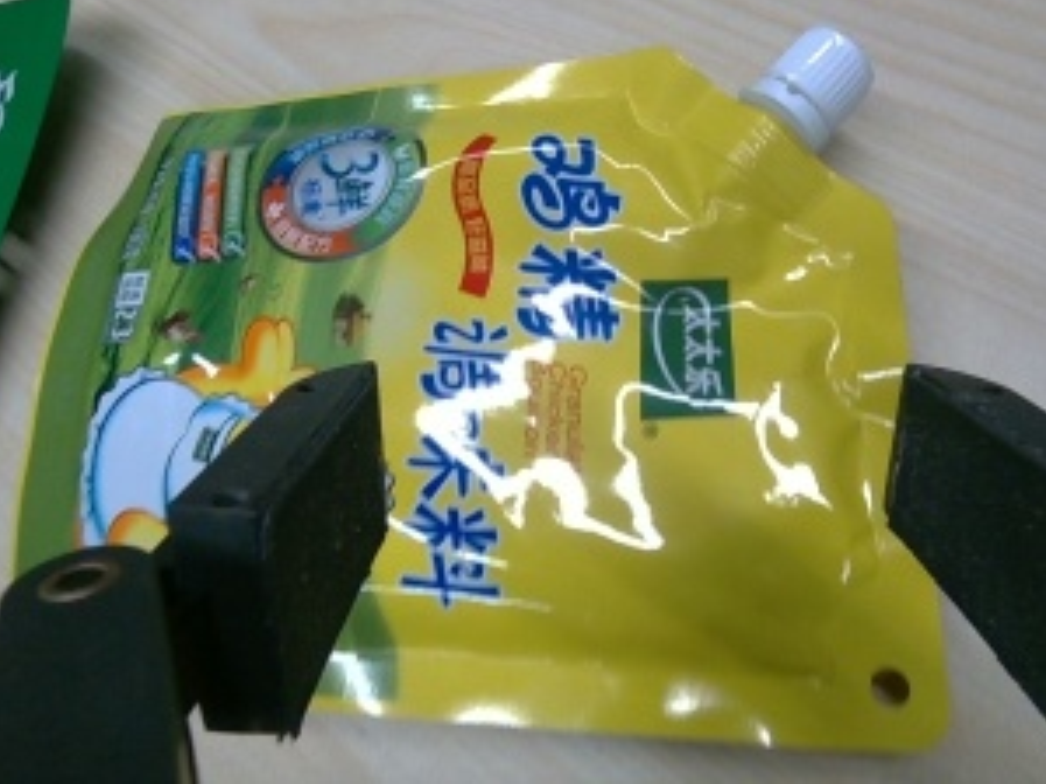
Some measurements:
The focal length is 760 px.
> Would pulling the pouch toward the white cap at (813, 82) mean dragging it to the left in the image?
No.
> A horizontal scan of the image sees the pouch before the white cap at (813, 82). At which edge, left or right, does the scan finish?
Right.
